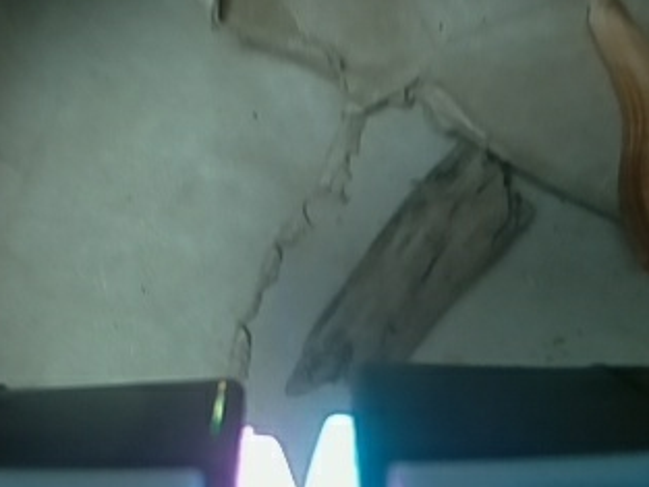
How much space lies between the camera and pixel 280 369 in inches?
6.19

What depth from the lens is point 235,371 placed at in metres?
0.157

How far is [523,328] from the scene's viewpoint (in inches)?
6.23

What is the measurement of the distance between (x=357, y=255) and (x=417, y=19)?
55 millimetres

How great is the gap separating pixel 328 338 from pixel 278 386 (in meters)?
0.016

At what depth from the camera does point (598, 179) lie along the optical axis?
151 millimetres

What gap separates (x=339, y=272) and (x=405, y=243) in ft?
0.054

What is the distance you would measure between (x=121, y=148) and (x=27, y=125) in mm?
22

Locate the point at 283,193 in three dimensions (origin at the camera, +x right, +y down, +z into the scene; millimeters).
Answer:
(-9, -11, 156)

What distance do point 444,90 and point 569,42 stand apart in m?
0.031

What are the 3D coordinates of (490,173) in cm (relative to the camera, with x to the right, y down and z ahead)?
(3.7, -1.6, 15.5)

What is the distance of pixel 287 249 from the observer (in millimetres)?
157

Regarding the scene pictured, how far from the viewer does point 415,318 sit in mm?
158

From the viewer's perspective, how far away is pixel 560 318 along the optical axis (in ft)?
0.517

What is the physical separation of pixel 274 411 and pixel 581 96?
0.323 feet

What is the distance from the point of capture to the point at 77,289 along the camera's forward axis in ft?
0.510

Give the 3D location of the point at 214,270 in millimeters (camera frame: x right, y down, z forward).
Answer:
(-25, 6, 156)

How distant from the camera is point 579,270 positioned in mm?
157
